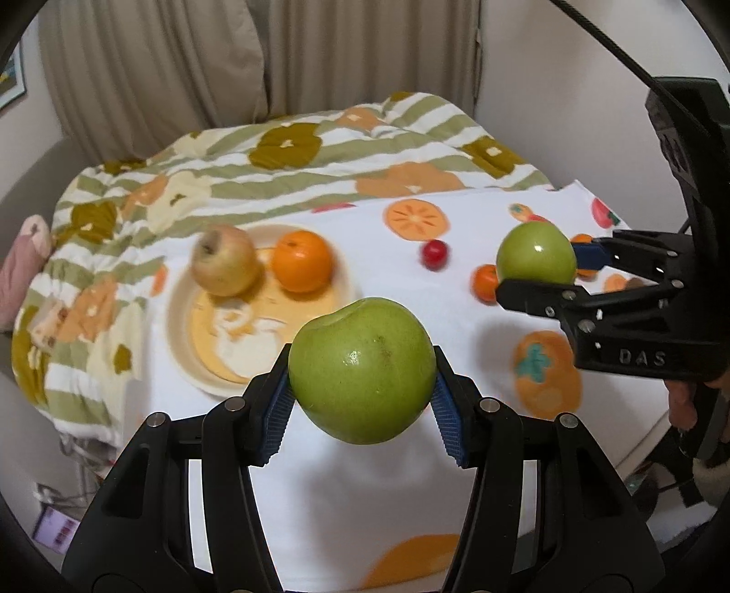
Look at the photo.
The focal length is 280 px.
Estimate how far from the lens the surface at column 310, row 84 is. 1.015m.
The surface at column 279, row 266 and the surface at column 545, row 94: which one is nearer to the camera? The surface at column 279, row 266.
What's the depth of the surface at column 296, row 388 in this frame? 0.087m.
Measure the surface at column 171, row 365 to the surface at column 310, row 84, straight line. 1.238m.
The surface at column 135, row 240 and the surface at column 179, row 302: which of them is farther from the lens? The surface at column 135, row 240.
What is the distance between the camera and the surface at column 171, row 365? 0.227m.
